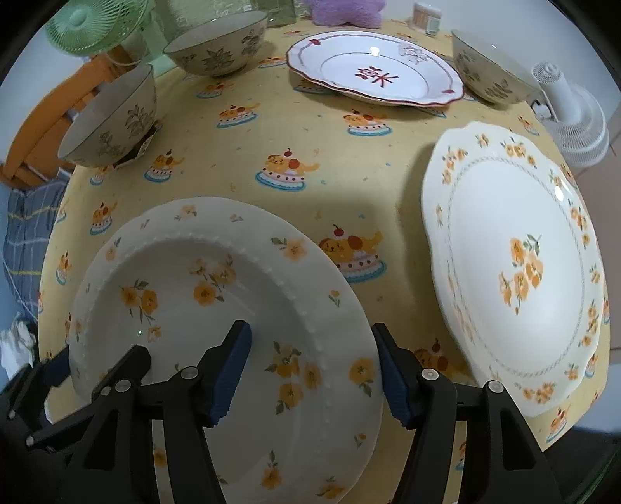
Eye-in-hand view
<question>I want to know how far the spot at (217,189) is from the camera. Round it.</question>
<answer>Depth: 0.16 metres.</answer>
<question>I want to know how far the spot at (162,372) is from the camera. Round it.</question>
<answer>Depth: 0.12 metres.</answer>
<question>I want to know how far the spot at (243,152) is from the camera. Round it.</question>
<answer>Depth: 0.16 metres.</answer>
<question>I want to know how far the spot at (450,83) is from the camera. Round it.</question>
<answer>Depth: 0.15 metres.</answer>
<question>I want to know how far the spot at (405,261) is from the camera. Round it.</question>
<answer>Depth: 0.13 metres.</answer>
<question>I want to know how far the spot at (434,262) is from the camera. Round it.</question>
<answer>Depth: 0.10 metres.</answer>
